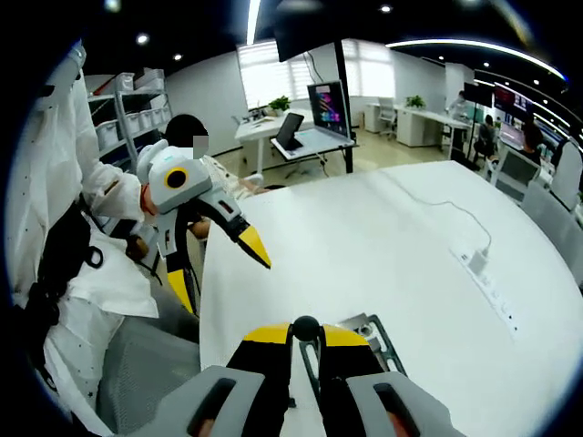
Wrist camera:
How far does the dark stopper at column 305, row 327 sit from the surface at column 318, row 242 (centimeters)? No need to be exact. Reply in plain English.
Taking depth into account, the surface at column 318, row 242 and the dark stopper at column 305, row 327 are 34 cm apart.

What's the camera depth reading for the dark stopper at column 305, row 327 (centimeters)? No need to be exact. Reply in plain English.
The dark stopper at column 305, row 327 sits 11 cm from the camera.

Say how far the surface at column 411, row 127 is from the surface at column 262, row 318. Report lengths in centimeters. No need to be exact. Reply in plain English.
Straight-line distance, the surface at column 411, row 127 to the surface at column 262, row 318: 355 cm.

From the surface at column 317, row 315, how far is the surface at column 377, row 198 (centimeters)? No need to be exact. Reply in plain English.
The real-world distance between the surface at column 317, row 315 and the surface at column 377, row 198 is approximately 40 cm.

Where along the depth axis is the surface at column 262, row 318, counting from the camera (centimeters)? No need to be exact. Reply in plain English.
Along the camera's viewing axis, the surface at column 262, row 318 is 32 cm out.

